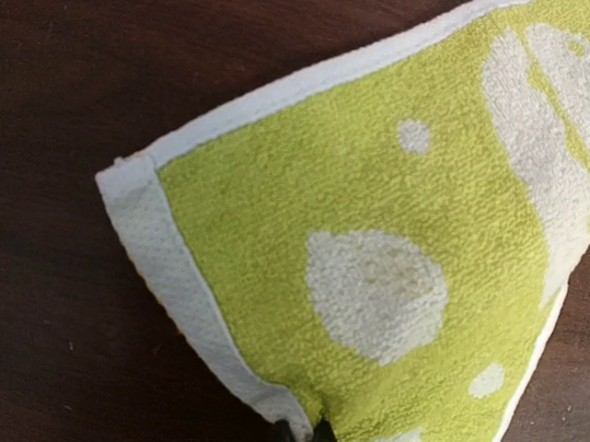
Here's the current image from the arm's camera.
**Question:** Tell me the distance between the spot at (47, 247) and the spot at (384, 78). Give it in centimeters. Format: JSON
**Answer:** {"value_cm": 10.0}

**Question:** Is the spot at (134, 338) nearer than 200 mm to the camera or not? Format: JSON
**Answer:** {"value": true}

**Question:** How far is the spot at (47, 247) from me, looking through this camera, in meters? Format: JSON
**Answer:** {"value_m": 0.081}

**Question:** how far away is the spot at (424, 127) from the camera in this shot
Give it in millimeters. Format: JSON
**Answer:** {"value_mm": 93}

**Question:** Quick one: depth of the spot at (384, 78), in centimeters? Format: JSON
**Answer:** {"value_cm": 9.3}

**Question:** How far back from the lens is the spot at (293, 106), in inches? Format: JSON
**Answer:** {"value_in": 3.5}

